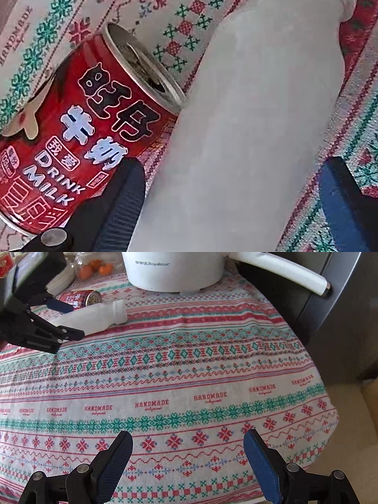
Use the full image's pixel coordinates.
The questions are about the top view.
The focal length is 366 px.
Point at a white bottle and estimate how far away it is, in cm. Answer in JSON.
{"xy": [245, 146], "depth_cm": 9.9}
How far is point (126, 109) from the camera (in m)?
0.11
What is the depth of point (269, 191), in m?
0.10
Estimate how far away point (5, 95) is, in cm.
18.0
